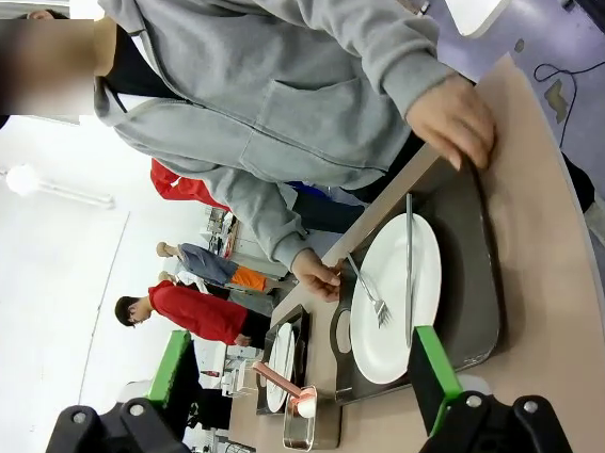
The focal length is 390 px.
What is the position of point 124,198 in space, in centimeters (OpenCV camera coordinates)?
(-250.1, -39.8, 503.3)

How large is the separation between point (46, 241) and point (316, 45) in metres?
5.39

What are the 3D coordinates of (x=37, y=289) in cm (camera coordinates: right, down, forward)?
(-355.0, 81.8, 428.2)

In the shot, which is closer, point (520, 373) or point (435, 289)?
point (520, 373)

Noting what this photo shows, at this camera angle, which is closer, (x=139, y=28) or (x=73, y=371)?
(x=139, y=28)

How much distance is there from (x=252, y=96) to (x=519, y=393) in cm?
52.8

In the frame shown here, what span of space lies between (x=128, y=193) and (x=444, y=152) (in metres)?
5.20

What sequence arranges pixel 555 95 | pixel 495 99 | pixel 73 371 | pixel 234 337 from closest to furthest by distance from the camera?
pixel 495 99
pixel 555 95
pixel 234 337
pixel 73 371

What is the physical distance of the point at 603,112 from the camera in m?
1.01

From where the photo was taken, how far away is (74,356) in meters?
4.18

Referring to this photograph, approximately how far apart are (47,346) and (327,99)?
202.55 inches

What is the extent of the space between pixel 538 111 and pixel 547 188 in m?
0.10

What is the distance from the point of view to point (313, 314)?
94.4cm

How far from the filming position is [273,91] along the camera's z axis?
55.8 centimetres

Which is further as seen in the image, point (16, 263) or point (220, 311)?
point (16, 263)

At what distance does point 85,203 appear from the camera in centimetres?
497.0

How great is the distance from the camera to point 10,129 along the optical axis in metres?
3.84

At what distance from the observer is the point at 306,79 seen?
0.56 m

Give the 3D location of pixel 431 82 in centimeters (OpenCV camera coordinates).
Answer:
(14.9, -16.8, 41.0)

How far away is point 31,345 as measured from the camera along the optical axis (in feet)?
13.06

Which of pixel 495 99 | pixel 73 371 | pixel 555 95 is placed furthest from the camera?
pixel 73 371

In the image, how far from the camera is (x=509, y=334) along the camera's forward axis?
341 millimetres

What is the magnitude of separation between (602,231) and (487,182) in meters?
0.68
